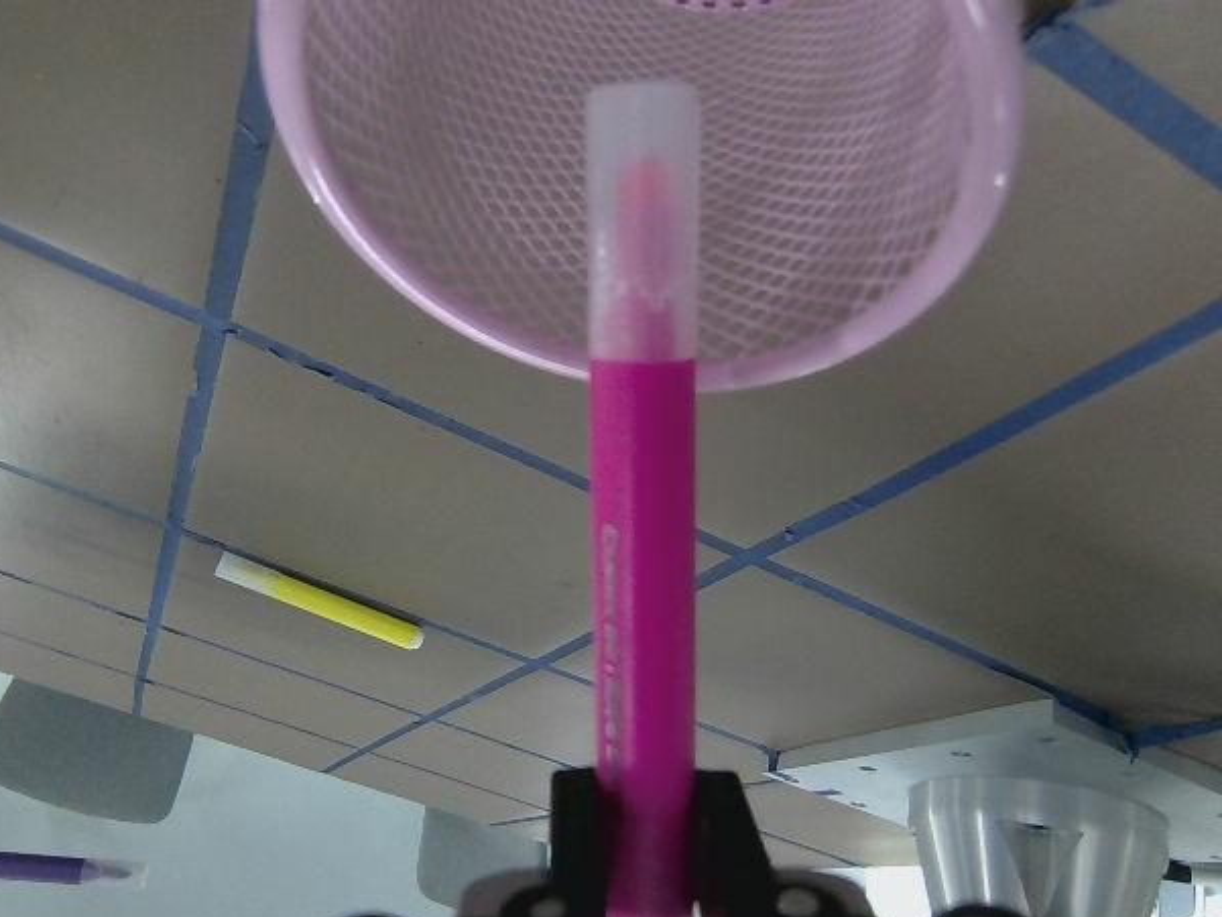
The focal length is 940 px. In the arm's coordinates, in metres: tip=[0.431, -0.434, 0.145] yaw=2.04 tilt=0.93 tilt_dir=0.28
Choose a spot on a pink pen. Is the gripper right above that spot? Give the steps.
Pink pen: at (641, 120)
Going straight down, the gripper lands at: (768, 203)
Error right in the picture ≈ -0.018 m
Error up in the picture ≈ 0.090 m
Picture right, in the arm's axes = (cos(yaw), sin(yaw)) = (cos(2.04), sin(2.04)) = (-0.452, 0.892)
Picture up, in the arm's axes = (-sin(yaw), cos(yaw)) = (-0.892, -0.452)
Move = error right × picture right + error up × picture up = -0.018 × (-0.452, 0.892) + 0.090 × (-0.892, -0.452) = (-0.072, -0.057) m
Target = tip + move = (0.431, -0.434) + (-0.072, -0.057) = (0.359, -0.491) m
Distance to move = √((-0.072)² + (-0.057)²) = 0.092 m
Lined up (within 0.02 m)? 0.092 ≥ 0.02, so no
